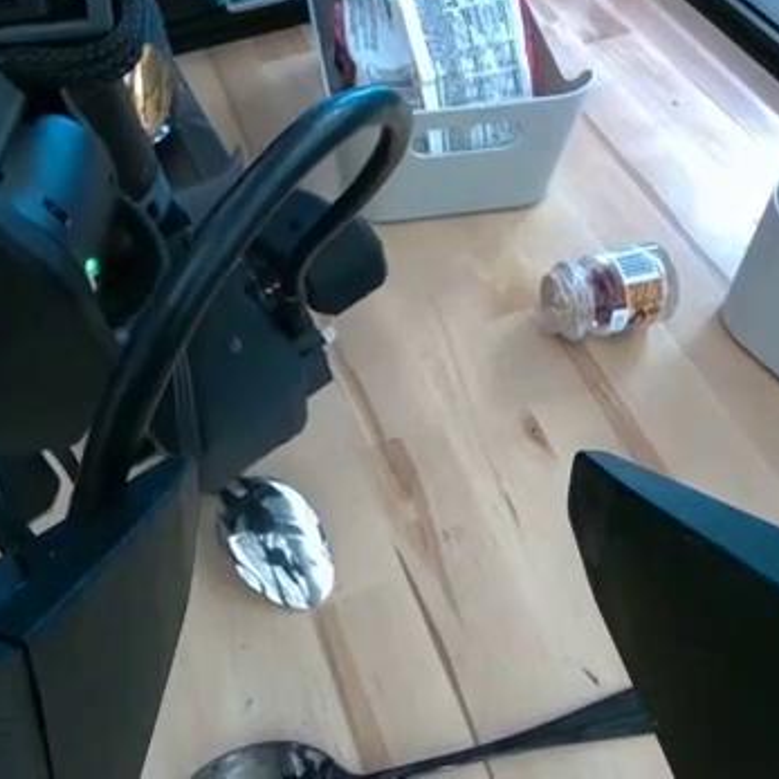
The real-world width of the small jar at (607,292) is close to 40 mm.
The real-world length of the small jar at (607,292) comes to approximately 64 mm.
Relative to the camera, the utensil at (272,533) sits at a depth of 304 mm.
